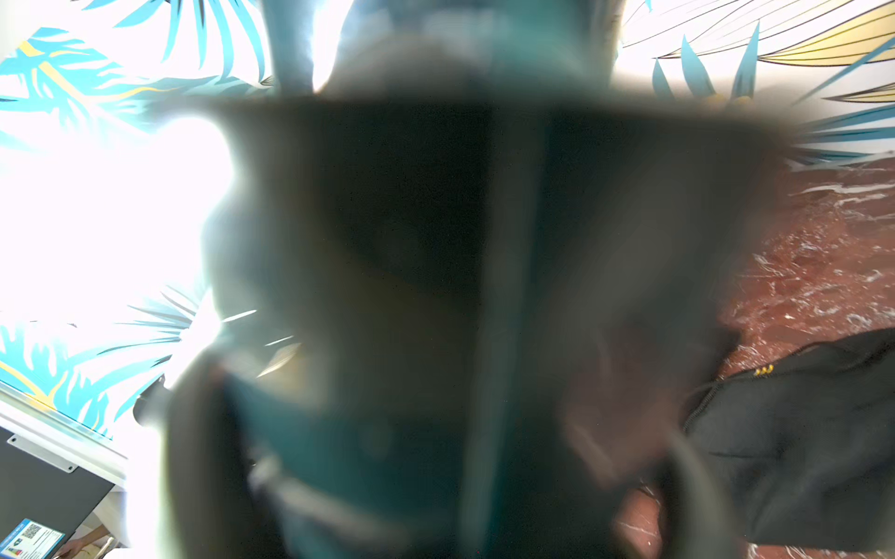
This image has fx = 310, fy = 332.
how far ahead along the gripper direction is the black pouch @ (790,426)
Answer in mm. Answer in a sentence.
Looking down the gripper's axis, the fingertips are behind the black pouch @ (790,426) by 114 mm.
How far does the black pouch @ (790,426) sit to either side of the jaws in mm? Answer in a sentence.
The off-center distance of the black pouch @ (790,426) from the gripper centerline is 279 mm to the right.
